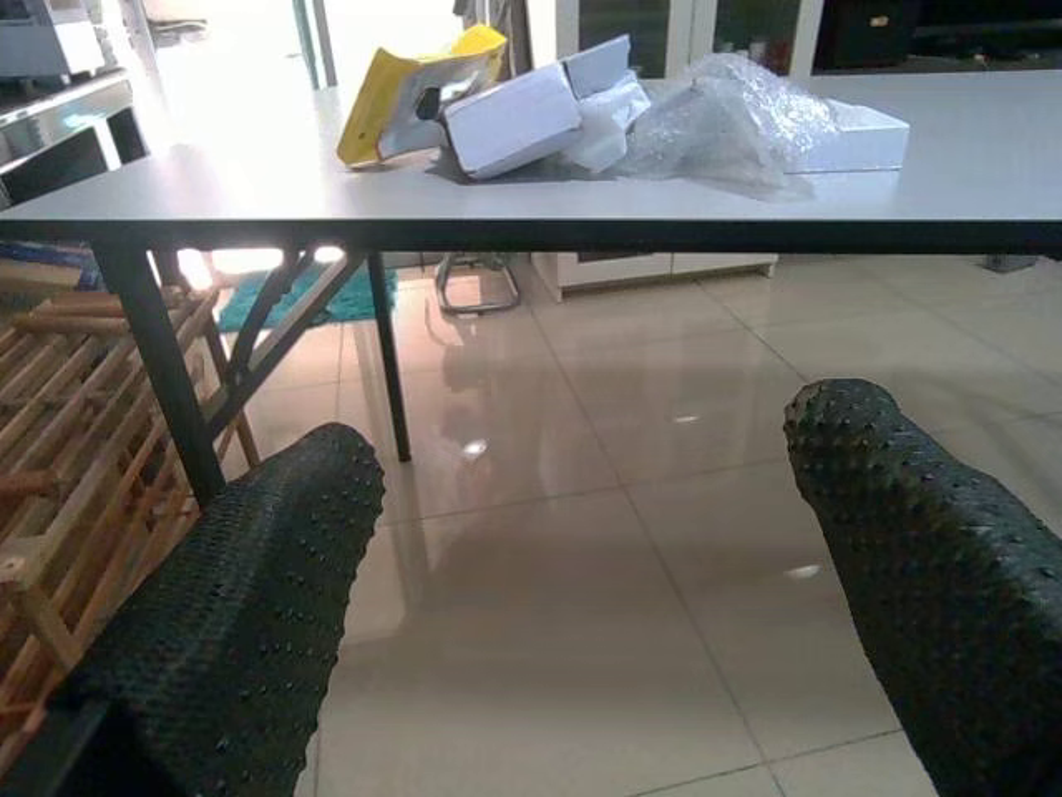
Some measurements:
1. The box at (525, 120) — depth? (in inches) Format: JSON
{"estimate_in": 19.4}
2. Edge to edge, how wide is the box at (525, 120)? (in inches) Format: JSON
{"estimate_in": 2.3}
3. So how long's the box at (525, 120)? (in inches) Format: JSON
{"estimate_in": 3.7}
